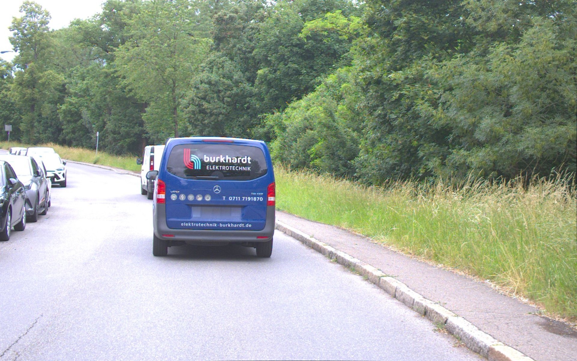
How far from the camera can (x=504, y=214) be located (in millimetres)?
14011

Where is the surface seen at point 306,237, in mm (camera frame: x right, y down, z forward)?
(391, 1182, 20092)

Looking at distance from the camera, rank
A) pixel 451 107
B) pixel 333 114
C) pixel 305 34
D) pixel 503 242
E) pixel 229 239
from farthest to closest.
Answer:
pixel 305 34, pixel 333 114, pixel 451 107, pixel 229 239, pixel 503 242

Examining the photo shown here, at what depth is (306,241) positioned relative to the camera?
20.0m

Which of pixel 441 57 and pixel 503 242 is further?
pixel 441 57

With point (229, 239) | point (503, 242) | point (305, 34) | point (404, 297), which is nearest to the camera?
point (404, 297)

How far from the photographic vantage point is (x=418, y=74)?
26.1 meters

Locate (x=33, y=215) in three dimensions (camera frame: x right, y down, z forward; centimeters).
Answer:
(-522, 79, 2123)

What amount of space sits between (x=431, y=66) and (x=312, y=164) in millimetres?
16908

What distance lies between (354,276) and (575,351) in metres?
6.10

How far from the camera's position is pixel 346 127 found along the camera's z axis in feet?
125

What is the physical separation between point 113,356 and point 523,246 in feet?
19.8

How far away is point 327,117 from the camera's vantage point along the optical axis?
4367 cm

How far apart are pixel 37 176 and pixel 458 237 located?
13654mm

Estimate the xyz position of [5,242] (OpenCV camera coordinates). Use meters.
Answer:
(-5.06, 1.18, 18.53)

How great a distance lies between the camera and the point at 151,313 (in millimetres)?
10381

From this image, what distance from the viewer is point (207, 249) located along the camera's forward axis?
49.1 feet

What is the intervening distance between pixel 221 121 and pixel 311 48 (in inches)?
279

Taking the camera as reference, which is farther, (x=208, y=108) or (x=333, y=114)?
(x=208, y=108)

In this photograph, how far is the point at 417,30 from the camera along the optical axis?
26745 mm

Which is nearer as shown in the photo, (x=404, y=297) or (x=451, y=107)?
(x=404, y=297)

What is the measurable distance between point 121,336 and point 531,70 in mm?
15172

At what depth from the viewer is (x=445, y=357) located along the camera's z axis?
27.3 ft
